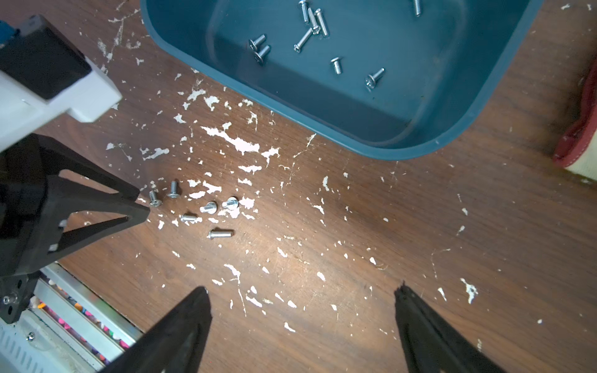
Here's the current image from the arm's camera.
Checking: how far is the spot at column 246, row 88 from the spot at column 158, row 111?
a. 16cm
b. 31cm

a. 16cm

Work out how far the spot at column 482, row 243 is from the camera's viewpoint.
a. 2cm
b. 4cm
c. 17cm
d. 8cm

c. 17cm

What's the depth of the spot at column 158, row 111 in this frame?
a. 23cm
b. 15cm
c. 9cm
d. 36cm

a. 23cm

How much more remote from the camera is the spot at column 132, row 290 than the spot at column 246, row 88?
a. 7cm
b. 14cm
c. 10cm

c. 10cm

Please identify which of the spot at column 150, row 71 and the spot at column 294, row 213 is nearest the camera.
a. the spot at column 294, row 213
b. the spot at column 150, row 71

a. the spot at column 294, row 213

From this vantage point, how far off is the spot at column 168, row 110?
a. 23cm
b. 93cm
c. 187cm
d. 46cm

a. 23cm

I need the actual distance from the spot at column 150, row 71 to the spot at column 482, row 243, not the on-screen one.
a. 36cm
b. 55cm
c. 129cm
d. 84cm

a. 36cm

